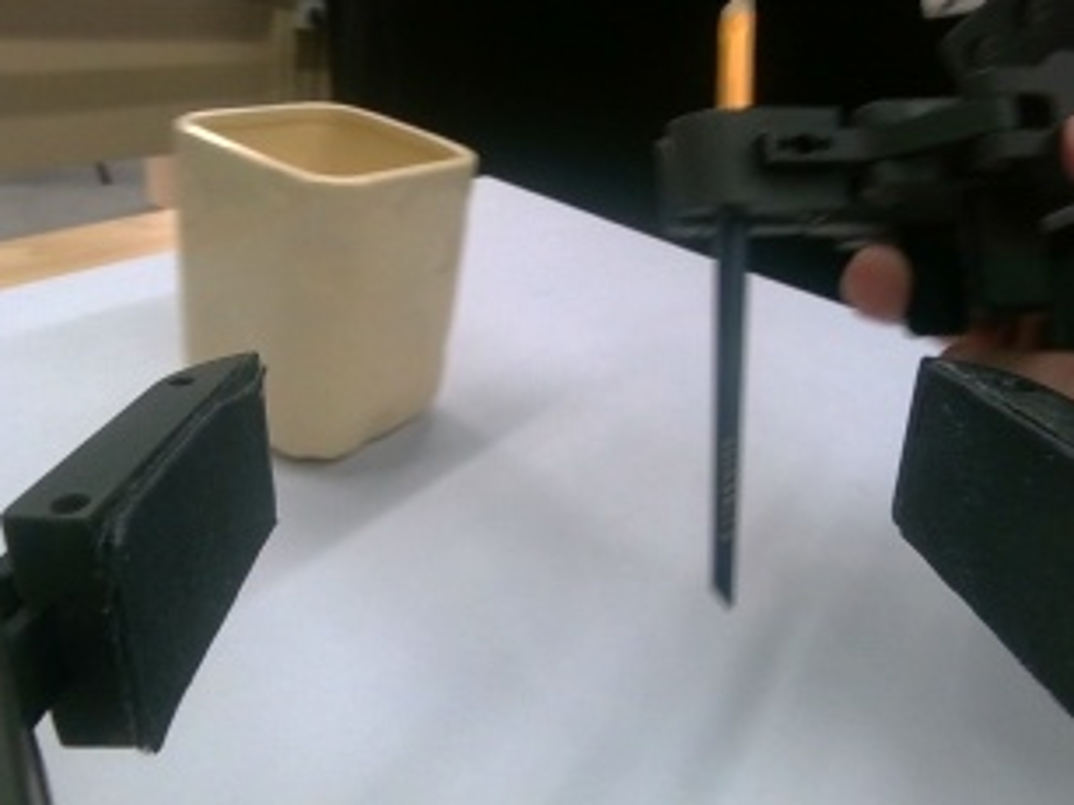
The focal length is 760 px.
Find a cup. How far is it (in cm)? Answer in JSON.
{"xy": [323, 190], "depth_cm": 22.3}
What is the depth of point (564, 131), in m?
1.060
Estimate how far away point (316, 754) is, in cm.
18.8
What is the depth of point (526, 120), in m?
1.106
